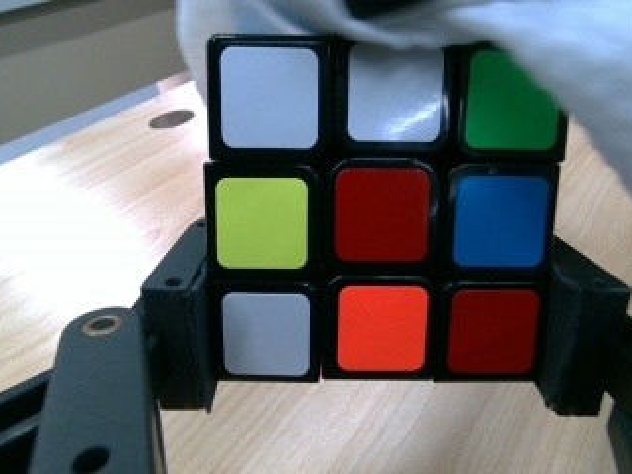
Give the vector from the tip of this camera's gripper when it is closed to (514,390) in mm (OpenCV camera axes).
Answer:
(72, 56, 63)

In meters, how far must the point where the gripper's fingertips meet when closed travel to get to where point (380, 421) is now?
0.092

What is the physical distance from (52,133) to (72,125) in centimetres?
7.0

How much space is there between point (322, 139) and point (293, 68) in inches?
0.51

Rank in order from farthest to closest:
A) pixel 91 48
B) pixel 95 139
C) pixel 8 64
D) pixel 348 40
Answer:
1. pixel 91 48
2. pixel 8 64
3. pixel 95 139
4. pixel 348 40

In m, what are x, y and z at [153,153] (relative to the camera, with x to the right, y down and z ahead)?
(-0.153, -0.079, 0.403)

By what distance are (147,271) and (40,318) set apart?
0.063 meters

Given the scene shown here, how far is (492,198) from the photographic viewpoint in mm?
77

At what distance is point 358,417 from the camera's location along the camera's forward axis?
6.93 inches

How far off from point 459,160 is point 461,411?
0.431 feet

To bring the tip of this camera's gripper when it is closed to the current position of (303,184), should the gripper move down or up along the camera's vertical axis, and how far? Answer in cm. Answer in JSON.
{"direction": "up", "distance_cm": 1.7}

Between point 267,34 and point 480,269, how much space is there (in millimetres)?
57

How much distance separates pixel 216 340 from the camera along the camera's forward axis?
0.083 m

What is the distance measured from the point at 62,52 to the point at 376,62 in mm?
1648

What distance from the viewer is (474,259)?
0.079 metres

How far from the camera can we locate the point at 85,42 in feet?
4.672

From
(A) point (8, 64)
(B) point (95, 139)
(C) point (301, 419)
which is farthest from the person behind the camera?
(A) point (8, 64)

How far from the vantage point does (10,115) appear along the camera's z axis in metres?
1.330

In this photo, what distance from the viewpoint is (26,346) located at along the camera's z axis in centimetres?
23.0

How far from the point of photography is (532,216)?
0.255 ft

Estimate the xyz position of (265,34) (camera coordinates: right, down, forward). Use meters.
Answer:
(-0.009, -0.035, 0.074)

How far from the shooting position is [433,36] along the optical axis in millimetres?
71

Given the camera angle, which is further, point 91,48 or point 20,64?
point 91,48

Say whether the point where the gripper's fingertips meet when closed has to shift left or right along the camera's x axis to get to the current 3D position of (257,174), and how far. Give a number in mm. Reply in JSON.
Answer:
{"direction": "left", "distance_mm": 21}

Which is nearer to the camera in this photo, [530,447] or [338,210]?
[338,210]

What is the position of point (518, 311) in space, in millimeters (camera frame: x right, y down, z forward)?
(37, 14, 78)

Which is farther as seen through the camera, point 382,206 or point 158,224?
point 158,224
